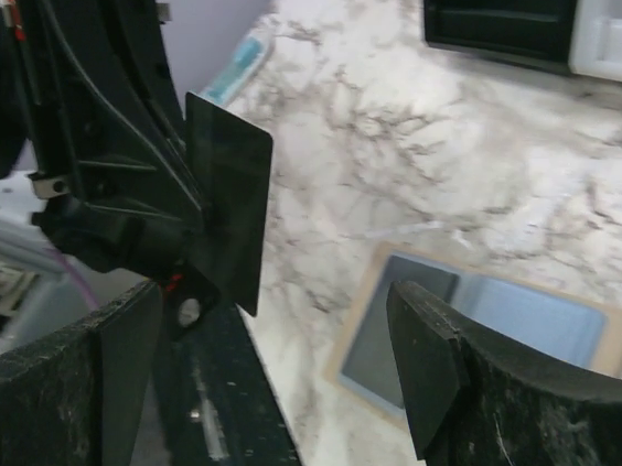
what depth is the spot at x=442, y=304 at
A: 4.7 inches
B: 7.5 inches
Answer: A
what depth is the spot at x=18, y=324 at
A: 157.6 inches
B: 72.2 inches
C: 33.1 inches
Answer: C
what depth is the spot at x=291, y=153 at
A: 9.3 inches
B: 18.4 inches
Answer: B
what depth is the spot at x=22, y=39 at
A: 12.9 inches
B: 21.0 inches
C: 7.9 inches
D: 4.9 inches
Answer: C
what depth is the spot at x=114, y=86 at
A: 16.5 inches
B: 8.1 inches
Answer: B
what depth is the spot at x=340, y=455 at
A: 11.8 inches
B: 20.4 inches
Answer: A
What distance is the spot at x=574, y=117 from the camera at?
A: 11.2 inches
B: 38.1 inches
C: 70.2 inches
D: 20.6 inches
Answer: A
